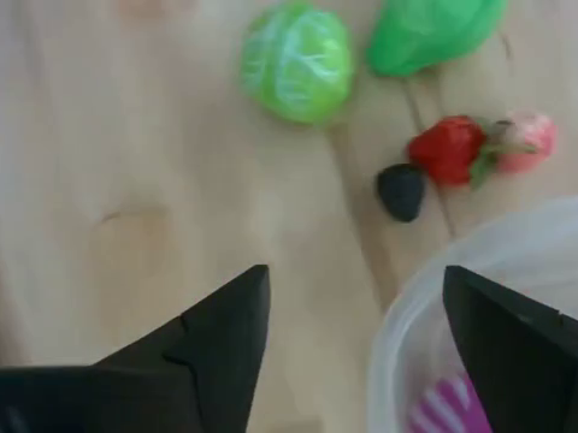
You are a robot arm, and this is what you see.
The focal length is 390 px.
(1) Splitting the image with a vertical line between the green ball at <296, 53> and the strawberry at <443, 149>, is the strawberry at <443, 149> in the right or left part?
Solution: right
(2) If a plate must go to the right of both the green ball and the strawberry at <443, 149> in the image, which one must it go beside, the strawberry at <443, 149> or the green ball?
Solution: the strawberry
